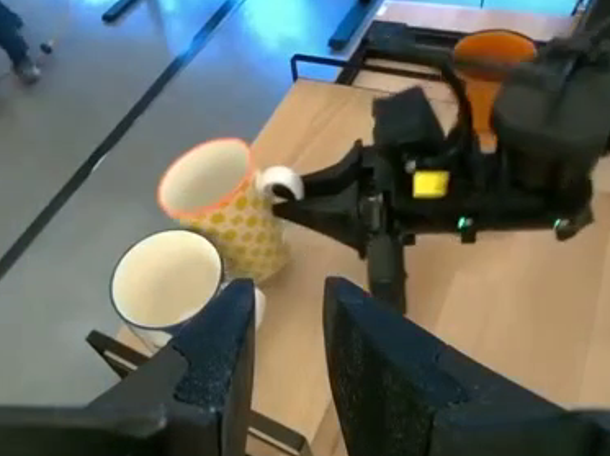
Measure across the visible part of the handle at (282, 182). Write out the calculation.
Actual size ≈ 3.5 cm
Opposite edges: (255, 182), (301, 182)
Size in the image = 301 - 255 = 46 px
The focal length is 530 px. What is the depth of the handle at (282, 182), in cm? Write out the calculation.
Distance = focal length × actual size / size in the image = 530 × 3.5 / 46 = 40.3 cm
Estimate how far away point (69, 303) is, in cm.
167.7
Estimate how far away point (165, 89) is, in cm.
240.6
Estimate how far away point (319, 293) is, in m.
0.458
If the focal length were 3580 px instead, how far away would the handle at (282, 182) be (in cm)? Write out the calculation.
Distance = focal length × actual size / size in the image = 3580 × 3.5 / 46 = 272.4 cm
